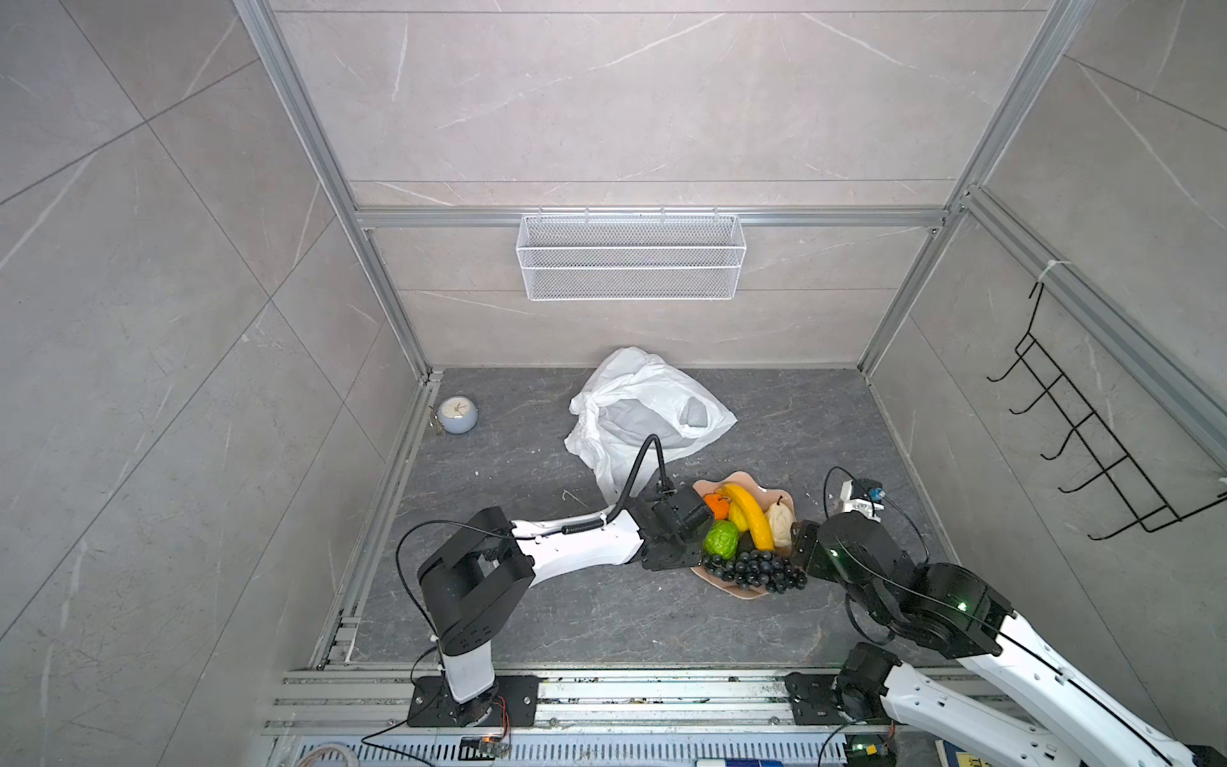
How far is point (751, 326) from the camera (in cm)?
116.8
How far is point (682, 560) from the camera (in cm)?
76.7
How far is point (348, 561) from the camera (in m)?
0.95
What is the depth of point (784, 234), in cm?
98.8
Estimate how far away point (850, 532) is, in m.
0.52
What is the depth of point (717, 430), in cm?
100.8
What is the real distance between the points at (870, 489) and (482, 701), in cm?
60.4
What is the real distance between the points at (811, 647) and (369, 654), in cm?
76.0
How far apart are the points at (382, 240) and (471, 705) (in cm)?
89.4
